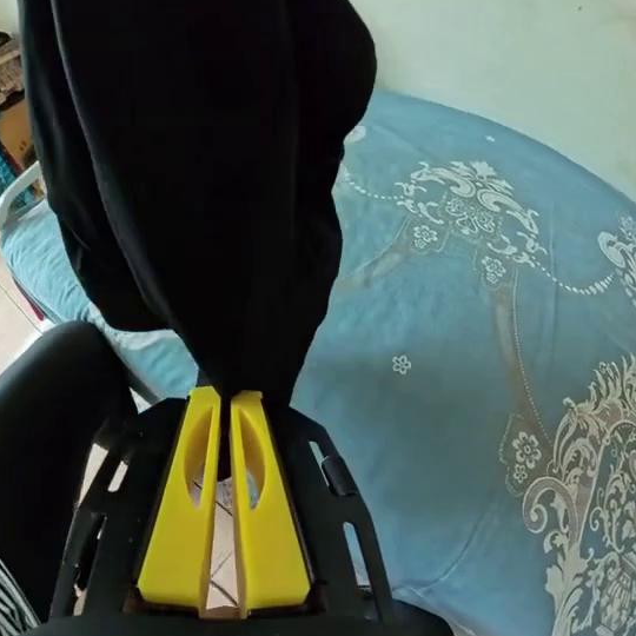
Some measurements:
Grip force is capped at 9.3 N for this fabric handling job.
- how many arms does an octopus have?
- An octopus has eight arms.
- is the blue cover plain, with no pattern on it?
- No, it has a pale floral and scroll design.
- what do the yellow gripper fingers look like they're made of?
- Hard plastic
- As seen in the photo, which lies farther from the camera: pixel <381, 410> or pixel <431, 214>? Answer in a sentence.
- For pixel <381, 410> versus pixel <431, 214>, the deeper object is pixel <431, 214>.
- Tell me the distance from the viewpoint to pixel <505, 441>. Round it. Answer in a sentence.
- The estimated depth of pixel <505, 441> from the camera is 36 centimeters.
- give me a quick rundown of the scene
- A gripper with yellow fingers is holding up a large black piece of cloth or clothing. Behind it is a wide surface draped in a blue cover with pale floral scrollwork, next to a light wall. Some cluttered items are partly visible at the far left.
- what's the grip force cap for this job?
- The grip force cap is 9.3 N.
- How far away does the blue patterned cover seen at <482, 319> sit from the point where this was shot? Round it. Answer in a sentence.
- In this image, the depth of the blue patterned cover seen at <482, 319> is roughly 47 centimeters.
